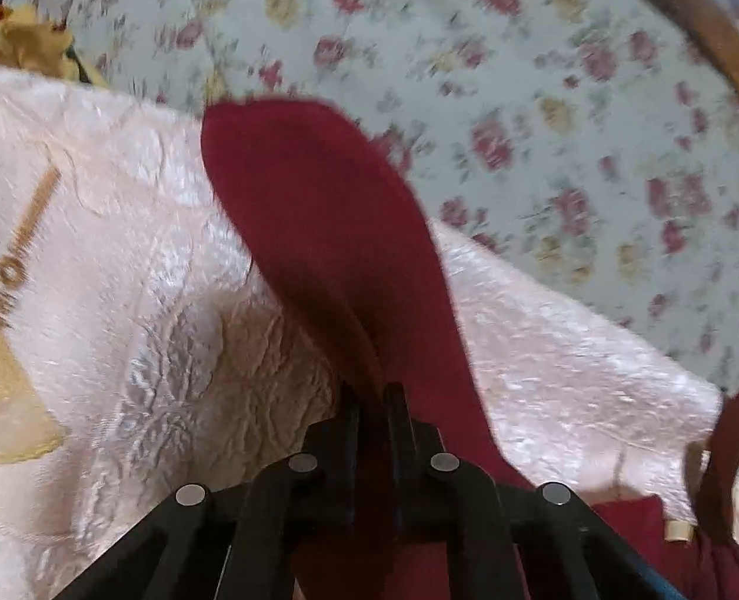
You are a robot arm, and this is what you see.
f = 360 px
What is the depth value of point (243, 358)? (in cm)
~12.4 cm
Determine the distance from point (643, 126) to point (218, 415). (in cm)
~29.3 cm
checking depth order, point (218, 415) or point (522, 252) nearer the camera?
point (218, 415)
